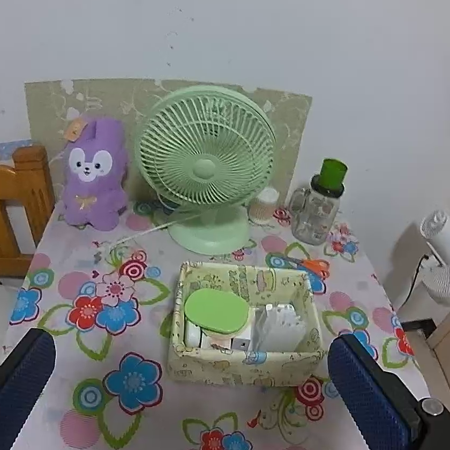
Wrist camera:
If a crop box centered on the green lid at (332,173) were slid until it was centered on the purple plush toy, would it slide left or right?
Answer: left
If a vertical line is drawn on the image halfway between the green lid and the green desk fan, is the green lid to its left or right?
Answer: right
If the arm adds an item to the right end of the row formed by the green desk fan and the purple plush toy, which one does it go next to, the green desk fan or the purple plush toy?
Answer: the green desk fan
